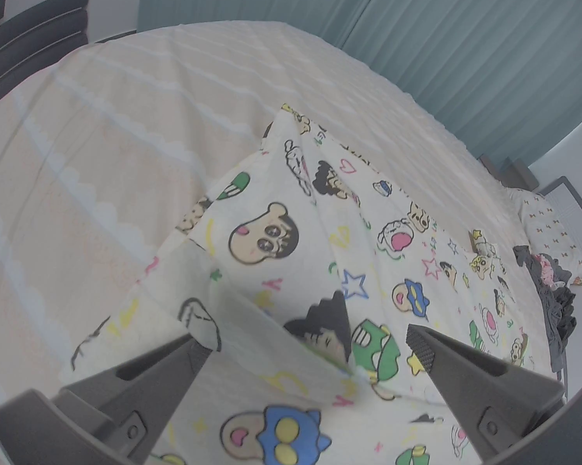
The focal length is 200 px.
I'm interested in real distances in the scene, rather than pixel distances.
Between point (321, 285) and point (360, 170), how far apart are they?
0.161m

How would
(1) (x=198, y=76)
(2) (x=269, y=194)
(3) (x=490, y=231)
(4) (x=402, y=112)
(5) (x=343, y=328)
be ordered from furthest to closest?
(4) (x=402, y=112), (3) (x=490, y=231), (1) (x=198, y=76), (2) (x=269, y=194), (5) (x=343, y=328)

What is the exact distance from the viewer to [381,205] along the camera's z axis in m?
0.212

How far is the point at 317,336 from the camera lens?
10.3cm

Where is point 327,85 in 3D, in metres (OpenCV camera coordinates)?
(0.071, -0.309, 0.360)

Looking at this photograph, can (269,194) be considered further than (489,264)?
No

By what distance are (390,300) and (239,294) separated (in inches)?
5.10

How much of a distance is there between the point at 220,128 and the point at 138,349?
0.194 metres

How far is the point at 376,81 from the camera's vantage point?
0.630 metres

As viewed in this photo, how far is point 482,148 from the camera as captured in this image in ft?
3.424

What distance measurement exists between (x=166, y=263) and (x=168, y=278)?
0.40 inches

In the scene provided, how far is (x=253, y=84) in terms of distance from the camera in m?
0.259

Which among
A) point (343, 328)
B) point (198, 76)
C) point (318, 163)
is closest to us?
point (343, 328)

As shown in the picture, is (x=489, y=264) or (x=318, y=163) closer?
(x=318, y=163)

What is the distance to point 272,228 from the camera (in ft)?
0.452

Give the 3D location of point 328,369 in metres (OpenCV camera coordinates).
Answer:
(0.019, 0.074, 0.095)

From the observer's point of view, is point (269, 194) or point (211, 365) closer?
point (211, 365)

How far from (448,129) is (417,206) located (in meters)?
1.407

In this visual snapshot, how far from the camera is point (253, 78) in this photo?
26.8 centimetres

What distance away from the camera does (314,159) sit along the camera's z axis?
0.200 metres

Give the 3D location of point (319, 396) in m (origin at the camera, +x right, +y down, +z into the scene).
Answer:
(0.014, 0.091, 0.092)

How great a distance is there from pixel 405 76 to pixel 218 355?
149.2cm

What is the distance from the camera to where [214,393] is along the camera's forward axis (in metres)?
0.078
